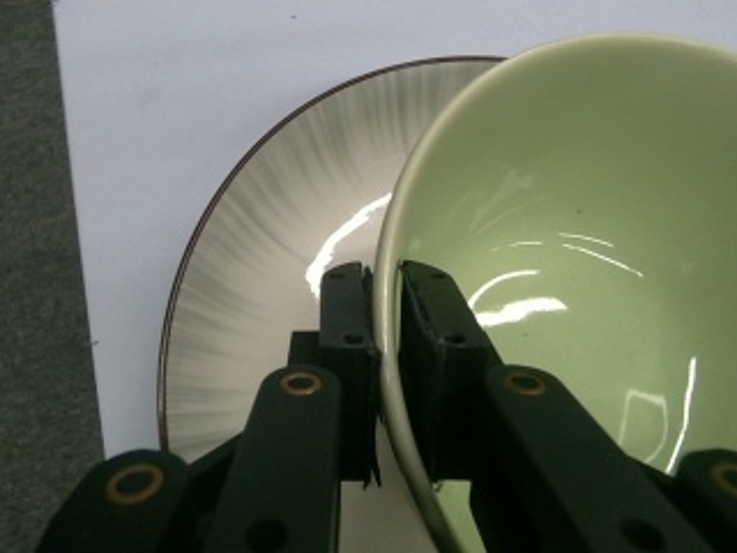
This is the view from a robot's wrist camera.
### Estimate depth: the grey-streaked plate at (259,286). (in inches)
Approx. 5in.

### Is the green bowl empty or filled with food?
The green bowl is empty.

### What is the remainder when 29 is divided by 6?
It is 5.

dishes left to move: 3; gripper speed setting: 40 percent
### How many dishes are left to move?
There are 3 dishes left to move.

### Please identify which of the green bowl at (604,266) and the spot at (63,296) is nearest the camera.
The green bowl at (604,266).

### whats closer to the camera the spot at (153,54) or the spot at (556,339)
The spot at (556,339).

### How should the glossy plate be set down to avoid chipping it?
Lower it gently and keep it level so its edge doesn't knock against a hard surface.

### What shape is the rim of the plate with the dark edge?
The rim of the plate is round.

